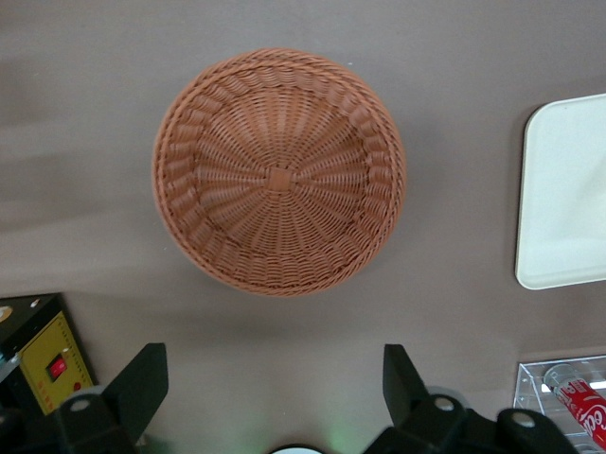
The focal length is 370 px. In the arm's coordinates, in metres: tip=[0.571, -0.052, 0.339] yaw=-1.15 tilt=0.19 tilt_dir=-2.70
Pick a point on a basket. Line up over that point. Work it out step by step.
Basket: pixel (280, 170)
Where the gripper would land: (293, 183)
Error right in the image ≈ -0.015 m
Error up in the image ≈ 0.017 m
Image right, in the arm's axes = (cos(yaw), sin(yaw)) = (cos(-1.15), sin(-1.15)) = (0.408, -0.913)
Image up, in the arm's axes = (-sin(yaw), cos(yaw)) = (0.913, 0.408)
Move = error right * image right + error up * image up = -0.015 * (0.408, -0.913) + 0.017 * (0.913, 0.408) = (0.009, 0.021) m
Goal = tip + move = (0.571, -0.052) + (0.009, 0.021) = (0.580, -0.031) m
Length of the move = sqrt(0.009^2 + 0.021^2) = 0.023 m
Already lined up (within 0.02 m)? 0.023 >= 0.02, so no
